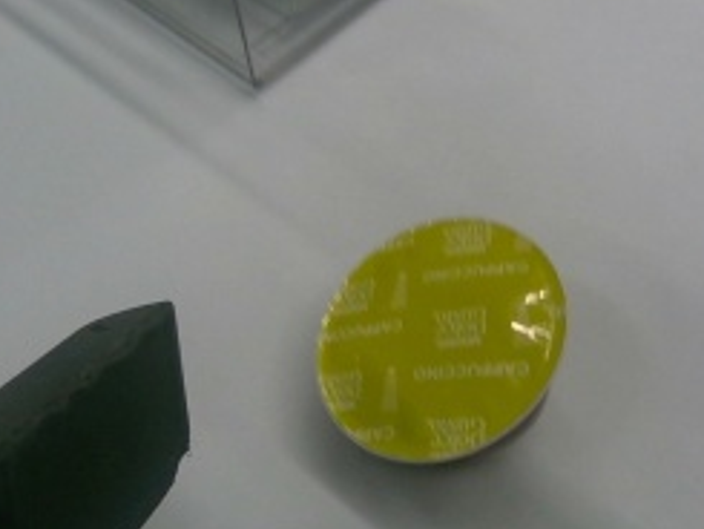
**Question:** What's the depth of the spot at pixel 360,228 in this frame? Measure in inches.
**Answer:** About 7.0 in.

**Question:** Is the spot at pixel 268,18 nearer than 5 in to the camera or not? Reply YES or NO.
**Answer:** NO

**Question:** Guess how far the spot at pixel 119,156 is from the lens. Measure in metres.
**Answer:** I'd estimate 0.192 m.

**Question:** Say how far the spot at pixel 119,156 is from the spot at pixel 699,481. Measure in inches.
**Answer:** About 7.1 in, straight-line.

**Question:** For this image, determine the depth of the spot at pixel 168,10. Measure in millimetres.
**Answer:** 220 mm, roughly.

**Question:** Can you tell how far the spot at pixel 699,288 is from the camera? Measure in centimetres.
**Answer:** Roughly 16.3 cm from the viewpoint.

